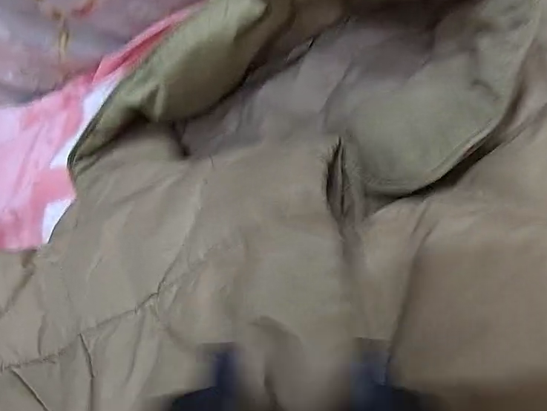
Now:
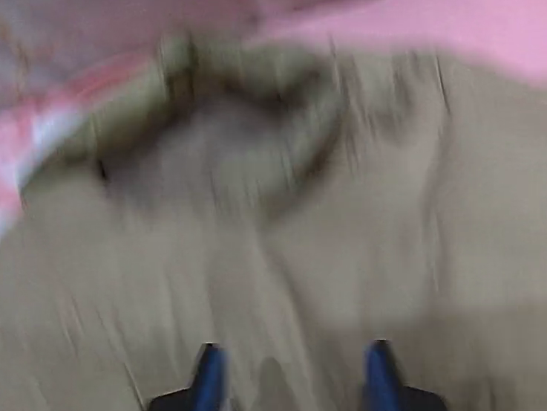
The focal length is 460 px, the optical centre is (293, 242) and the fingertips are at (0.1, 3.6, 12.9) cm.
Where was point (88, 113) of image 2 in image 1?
[153, 54]
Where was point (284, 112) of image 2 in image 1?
[441, 21]
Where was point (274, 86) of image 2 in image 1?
out of view
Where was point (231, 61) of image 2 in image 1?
out of view
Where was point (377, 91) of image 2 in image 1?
out of view
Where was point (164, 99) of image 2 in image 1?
[257, 12]
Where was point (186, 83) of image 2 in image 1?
out of view
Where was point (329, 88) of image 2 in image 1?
out of view
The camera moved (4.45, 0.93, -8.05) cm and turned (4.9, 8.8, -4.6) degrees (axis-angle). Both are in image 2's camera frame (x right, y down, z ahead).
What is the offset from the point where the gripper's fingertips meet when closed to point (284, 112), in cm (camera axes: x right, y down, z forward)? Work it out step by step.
In image 1: (441, 21)
Lens distortion: too large to triangulate
Estimated depth ≈ 25.4 cm
Right of the camera ≈ -0.5 cm
Down from the camera ≈ -7.4 cm
Offset = (right, down, depth) - fingertips = (-0.5, -7.4, 25.4) - (0.1, 3.6, 12.9) = (-0.6, -11.0, 12.5) cm
Between the fingers? no
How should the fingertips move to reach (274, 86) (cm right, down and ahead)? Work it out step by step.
In image 1: out of view, so can't triangulate
Estimated depth ≈ 23.1 cm
Right of the camera ≈ -1.0 cm
Down from the camera ≈ -8.2 cm
Offset = (right, down, depth) - fingertips = (-1.0, -8.2, 23.1) - (0.1, 3.6, 12.9) = (-1.1, -11.8, 10.2) cm
Between the fingers? no
